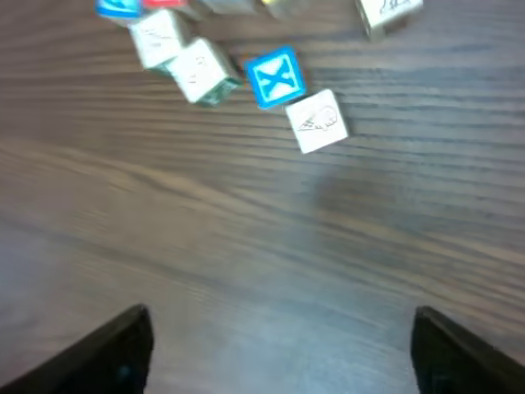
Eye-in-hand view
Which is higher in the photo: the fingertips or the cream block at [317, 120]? The cream block at [317, 120].
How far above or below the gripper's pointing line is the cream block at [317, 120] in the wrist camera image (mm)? Up by 24mm.
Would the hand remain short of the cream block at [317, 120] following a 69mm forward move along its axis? Yes.
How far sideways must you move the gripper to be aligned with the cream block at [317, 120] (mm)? Right by 21mm.
